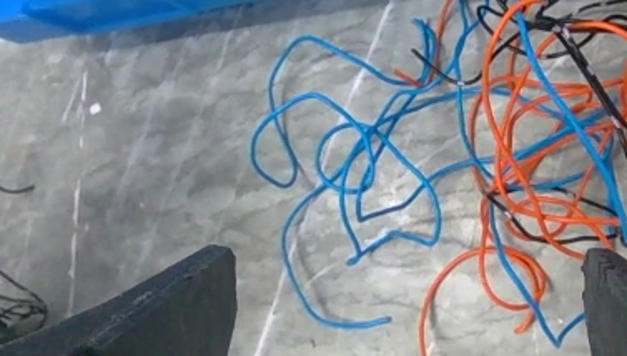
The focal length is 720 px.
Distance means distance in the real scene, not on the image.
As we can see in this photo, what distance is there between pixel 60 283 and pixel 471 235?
224 mm

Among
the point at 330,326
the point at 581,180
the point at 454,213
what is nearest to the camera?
the point at 581,180

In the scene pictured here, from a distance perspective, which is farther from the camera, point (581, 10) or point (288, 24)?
point (288, 24)

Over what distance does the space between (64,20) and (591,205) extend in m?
0.252

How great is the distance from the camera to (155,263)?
367mm

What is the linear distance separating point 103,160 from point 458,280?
0.200 meters

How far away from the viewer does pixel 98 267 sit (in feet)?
1.263

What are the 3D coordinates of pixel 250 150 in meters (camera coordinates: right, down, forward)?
(-0.028, -0.013, 0.344)

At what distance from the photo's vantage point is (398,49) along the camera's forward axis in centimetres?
31.0

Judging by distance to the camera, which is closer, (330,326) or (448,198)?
(448,198)

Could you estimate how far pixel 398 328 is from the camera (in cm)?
29.9

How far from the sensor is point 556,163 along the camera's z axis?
27.1 cm

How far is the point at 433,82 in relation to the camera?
29.9cm

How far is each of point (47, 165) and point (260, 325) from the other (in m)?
0.157

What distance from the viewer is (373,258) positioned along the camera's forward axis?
0.307 metres

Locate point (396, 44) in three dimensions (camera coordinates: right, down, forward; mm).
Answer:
(37, -58, 310)

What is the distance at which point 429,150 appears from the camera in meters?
0.298

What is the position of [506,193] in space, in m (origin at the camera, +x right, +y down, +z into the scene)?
(0.075, 0.006, 0.271)

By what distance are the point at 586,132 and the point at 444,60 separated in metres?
0.073

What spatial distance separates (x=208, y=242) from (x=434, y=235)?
11.5 cm

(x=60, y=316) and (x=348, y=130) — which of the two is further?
(x=60, y=316)

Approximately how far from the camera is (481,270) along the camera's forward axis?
26.7 cm

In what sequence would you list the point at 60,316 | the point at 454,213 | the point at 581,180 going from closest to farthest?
the point at 581,180 → the point at 454,213 → the point at 60,316
